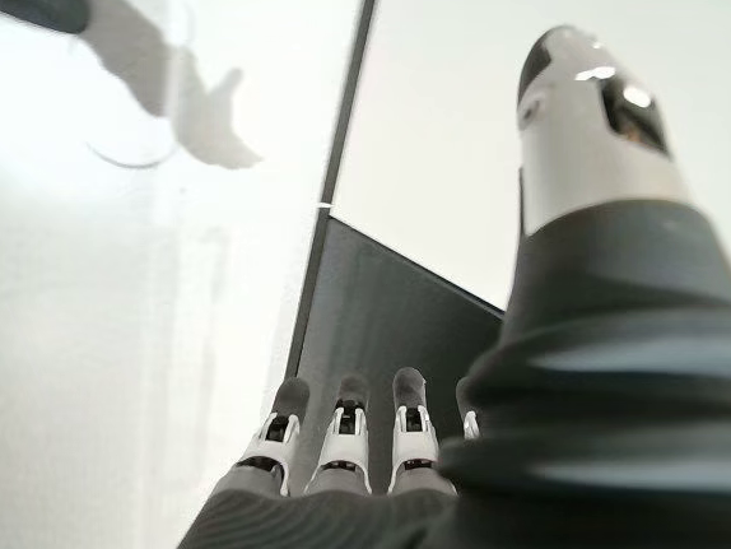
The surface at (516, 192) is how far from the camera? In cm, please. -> 33.1 centimeters
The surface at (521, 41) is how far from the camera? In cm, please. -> 33.6 centimeters
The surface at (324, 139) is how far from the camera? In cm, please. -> 56.9 centimeters
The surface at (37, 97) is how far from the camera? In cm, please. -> 44.6 centimeters
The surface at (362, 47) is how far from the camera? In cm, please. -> 52.1 centimeters
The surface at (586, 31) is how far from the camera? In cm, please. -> 29.2 centimeters
